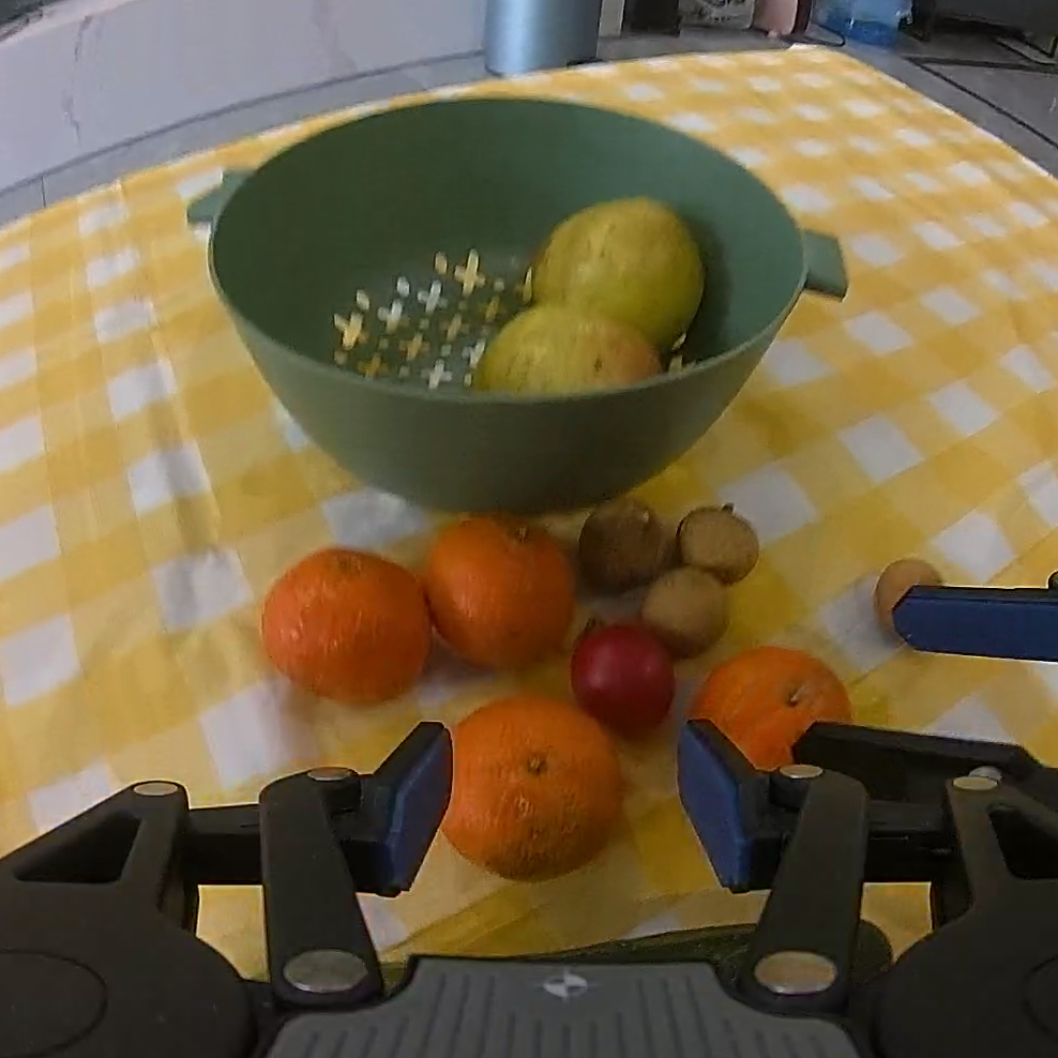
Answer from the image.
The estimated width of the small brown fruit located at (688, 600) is 2.5cm.
